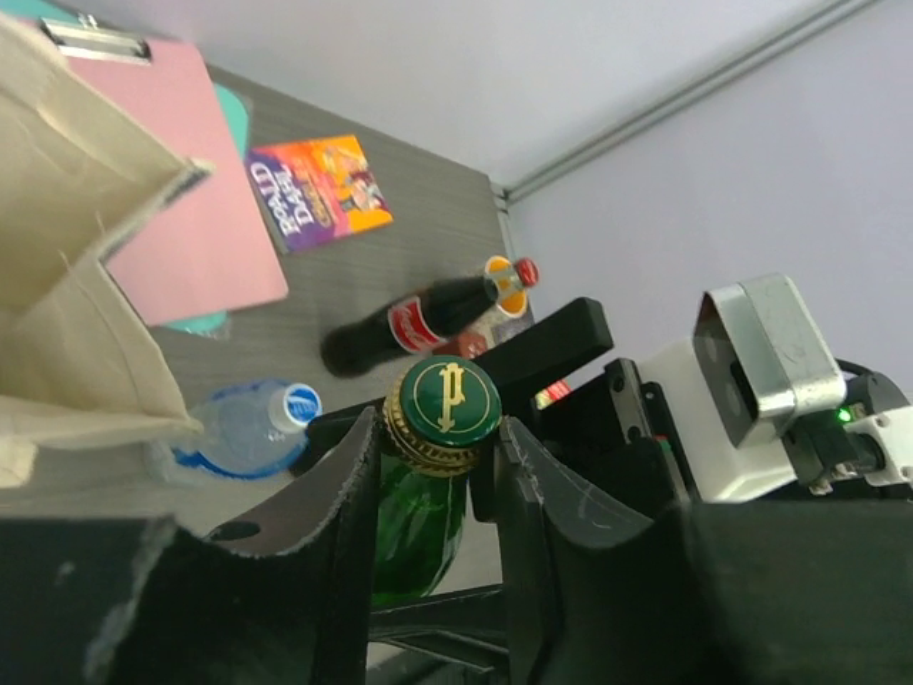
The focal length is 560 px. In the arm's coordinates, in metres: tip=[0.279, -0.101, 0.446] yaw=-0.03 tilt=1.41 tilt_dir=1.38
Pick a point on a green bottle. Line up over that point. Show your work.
Green bottle: at (442, 410)
Where the gripper would land: (44, 554)
Offset right in the picture ≈ -0.015 m (as if seen from straight overhead; perspective puts the point's pixel right of the landing spot)
Offset up in the picture ≈ -0.006 m (as if seen from straight overhead; perspective puts the point's pixel above the landing spot)
Picture right, in the arm's axes = (cos(yaw), sin(yaw)) = (cos(-0.03), sin(-0.03)) = (1.000, -0.030)
Picture up, in the arm's axes = (-sin(yaw), cos(yaw)) = (0.030, 1.000)
Move = offset right * picture right + offset up * picture up = -0.015 * (1.000, -0.030) + (-0.006) * (0.030, 1.000) = (-0.015, -0.006) m
Target = tip + move = (0.279, -0.101) + (-0.015, -0.006) = (0.264, -0.107) m
Distance to move = sqrt((-0.015)^2 + (-0.006)^2) = 0.016 m
Lined up before moving (within 0.02 m)? 0.016 < 0.02, so yes
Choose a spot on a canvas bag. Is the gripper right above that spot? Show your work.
Canvas bag: at (87, 381)
Where the gripper would land: (44, 554)
Offset right in the picture ≈ -0.050 m (as if seen from straight overhead; perspective puts the point's pixel right of the landing spot)
Offset up in the picture ≈ 0.054 m
Picture right, in the arm's axes = (cos(yaw), sin(yaw)) = (cos(-0.03), sin(-0.03)) = (1.000, -0.030)
Picture up, in the arm's axes = (-sin(yaw), cos(yaw)) = (0.030, 1.000)
Move = offset right * picture right + offset up * picture up = -0.050 * (1.000, -0.030) + 0.054 * (0.030, 1.000) = (-0.048, 0.056) m
Target = tip + move = (0.279, -0.101) + (-0.048, 0.056) = (0.231, -0.045) m
Distance to move = sqrt((-0.048)^2 + 0.056^2) = 0.074 m
Lined up (within 0.02 m)? 0.074 >= 0.02, so no
